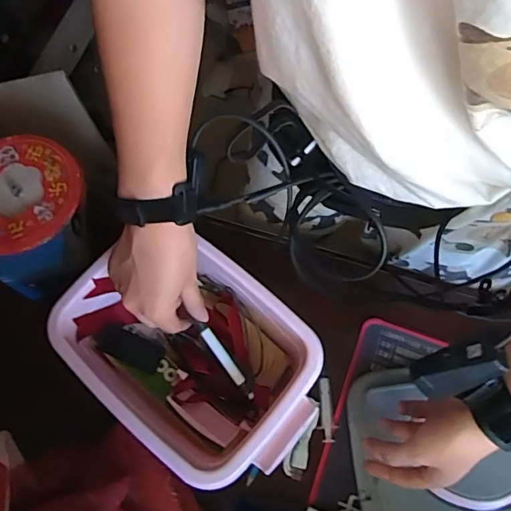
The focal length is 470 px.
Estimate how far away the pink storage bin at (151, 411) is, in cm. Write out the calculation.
Endpoints: (93, 263), (293, 446)
Actual span ≈ 29.3 cm
Apparent span = √((293 − 93)² + (446 − 263)²) = 271 px
Depth = focal length × actual span / apparent span = 470 × 29.3 / 271 = 50.8 cm
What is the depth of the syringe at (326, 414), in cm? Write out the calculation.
Endpoints: (326, 376), (328, 443)
Actual span ≈ 7.7 cm
Apparent span = √((328 − 326)² + (443 − 376)²) = 67 px
Depth = focal length × actual span / apparent span = 470 × 7.7 / 67 = 54.0 cm
